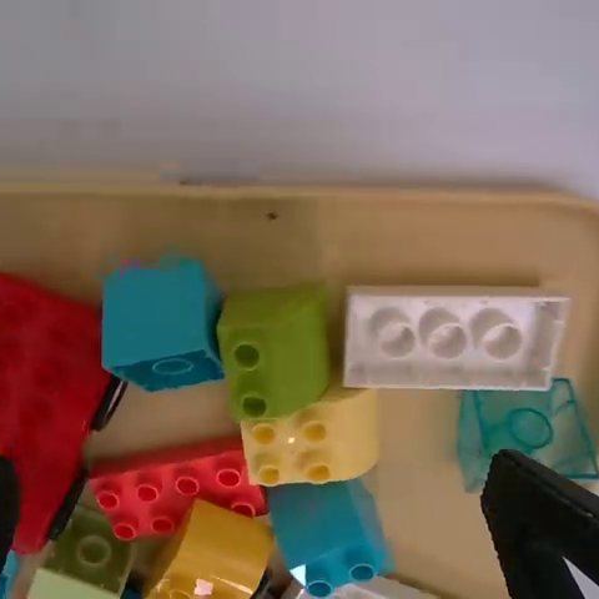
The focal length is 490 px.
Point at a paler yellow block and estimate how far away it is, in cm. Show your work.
Location: (327, 442)
Edge pixels: (243, 446), (377, 427)
Apparent size = √((377 − 243)² + (446 − 427)²) = 135 px
Real size ≈ 4.5 cm
Depth = focal length × real size ÷ apparent size = 490 × 4.5 ÷ 135 = 16.3 cm
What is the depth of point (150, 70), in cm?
14.2
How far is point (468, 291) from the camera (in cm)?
15.0
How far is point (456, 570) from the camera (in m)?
0.200
